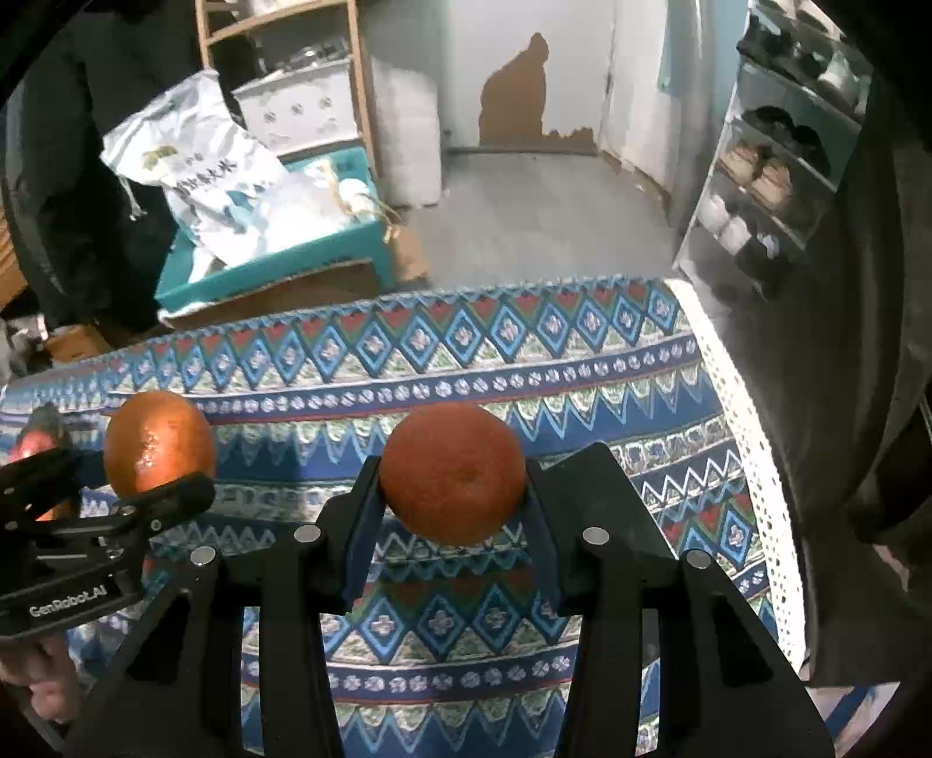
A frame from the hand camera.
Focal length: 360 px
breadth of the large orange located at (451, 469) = 4.2 cm.
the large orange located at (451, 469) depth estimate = 9.2 cm.
